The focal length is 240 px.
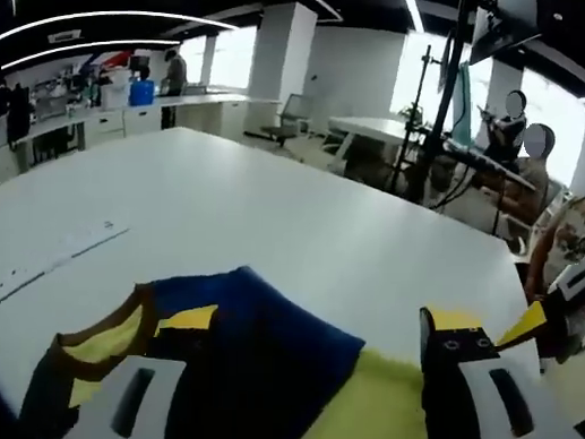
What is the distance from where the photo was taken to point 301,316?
20.6 centimetres

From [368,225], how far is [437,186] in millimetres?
1469

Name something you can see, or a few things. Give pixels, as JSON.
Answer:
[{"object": "brown collar", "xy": [94, 335]}, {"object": "thin white strip", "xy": [58, 263]}]

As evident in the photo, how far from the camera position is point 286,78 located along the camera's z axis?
12.184ft

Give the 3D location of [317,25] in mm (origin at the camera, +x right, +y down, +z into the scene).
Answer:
(413, -4253, 3995)

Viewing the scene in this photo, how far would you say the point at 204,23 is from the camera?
4284mm

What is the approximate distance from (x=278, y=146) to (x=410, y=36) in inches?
133.56

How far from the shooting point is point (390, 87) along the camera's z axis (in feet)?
12.454

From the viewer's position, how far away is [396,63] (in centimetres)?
355.8

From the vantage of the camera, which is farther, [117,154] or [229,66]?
[229,66]

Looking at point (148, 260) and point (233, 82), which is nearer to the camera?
point (148, 260)

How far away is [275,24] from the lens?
3.261 m

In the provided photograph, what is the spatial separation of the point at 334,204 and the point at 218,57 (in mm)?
6399

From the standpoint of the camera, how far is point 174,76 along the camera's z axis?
3.353 m

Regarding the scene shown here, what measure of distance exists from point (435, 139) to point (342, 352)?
70.2 cm

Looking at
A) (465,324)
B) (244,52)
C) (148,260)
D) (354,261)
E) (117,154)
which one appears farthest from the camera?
(244,52)

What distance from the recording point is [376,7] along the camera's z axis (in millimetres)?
2795

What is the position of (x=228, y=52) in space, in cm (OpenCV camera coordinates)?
(-173.7, -408.2, 477.1)
